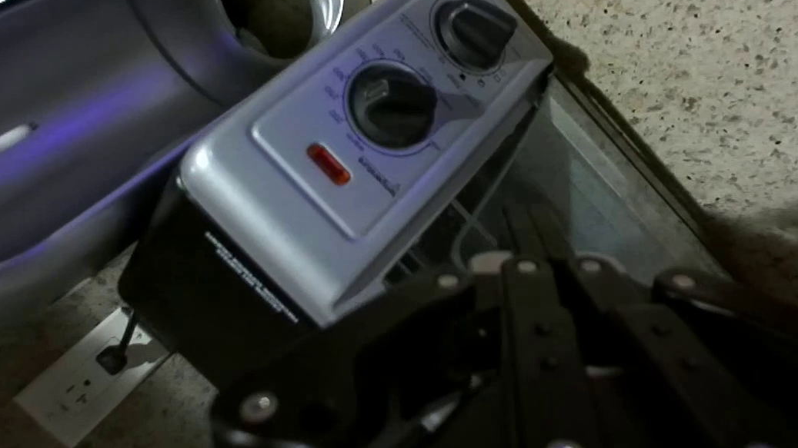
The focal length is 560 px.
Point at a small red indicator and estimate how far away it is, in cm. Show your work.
Position in the image: (319, 154)
Opposite edges: (310, 145), (346, 183)
Size in the image = √((346 − 310)² + (183 − 145)²) = 52 px
Actual size ≈ 2.0 cm
Distance = focal length × actual size / size in the image = 560 × 2.0 / 52 = 21.5 cm
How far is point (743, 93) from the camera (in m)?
0.299
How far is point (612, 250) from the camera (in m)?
0.325
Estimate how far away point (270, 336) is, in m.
0.256
